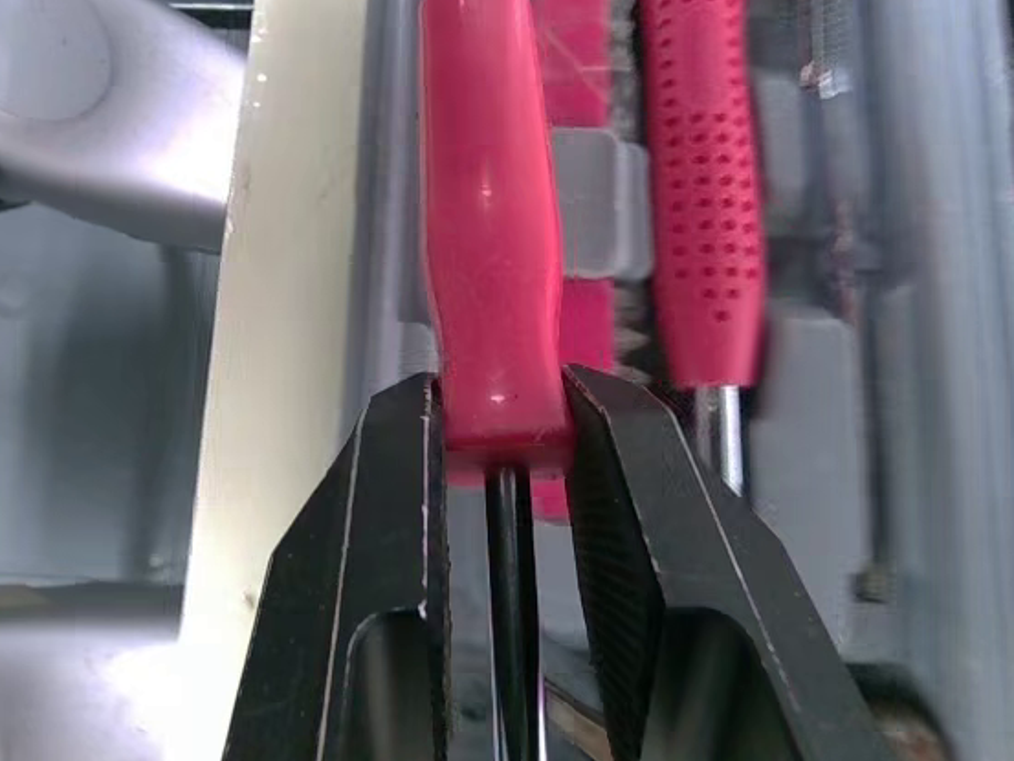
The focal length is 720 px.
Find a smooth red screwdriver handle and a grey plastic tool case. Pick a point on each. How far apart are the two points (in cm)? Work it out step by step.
Smooth red screwdriver handle: pixel (490, 231), depth: about 9.7 cm
Grey plastic tool case: pixel (934, 635), depth: about 12.8 cm
Gap in the image plane: about 10.8 cm
Depth gap = 12.8 - 9.7 = 3.1 cm
Distance = sqrt(gap in the image plane^2 + depth gap^2) = sqrt(10.8^2 + 3.1^2) = 11.2 cm
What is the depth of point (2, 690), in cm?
22.9
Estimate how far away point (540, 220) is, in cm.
9.8
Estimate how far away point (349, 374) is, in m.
0.151
